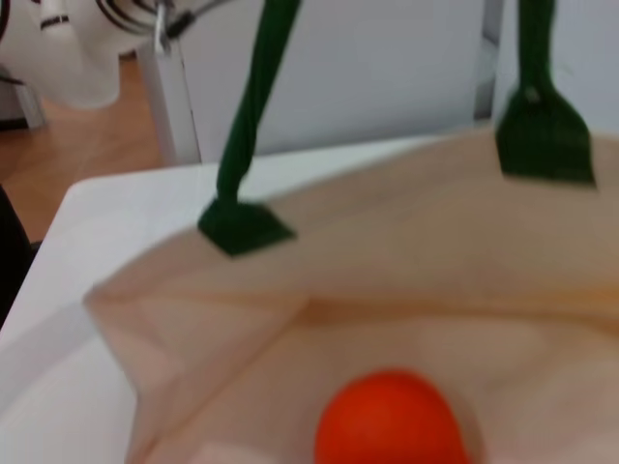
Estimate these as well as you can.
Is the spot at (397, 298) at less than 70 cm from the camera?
Yes.
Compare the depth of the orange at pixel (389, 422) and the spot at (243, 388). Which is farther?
The spot at (243, 388).
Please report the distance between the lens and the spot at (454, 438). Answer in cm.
~32.0 cm.
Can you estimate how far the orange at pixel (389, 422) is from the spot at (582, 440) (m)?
~0.141 m.
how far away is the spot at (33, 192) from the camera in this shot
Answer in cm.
~226.2 cm.
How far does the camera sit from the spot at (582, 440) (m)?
~0.368 m.
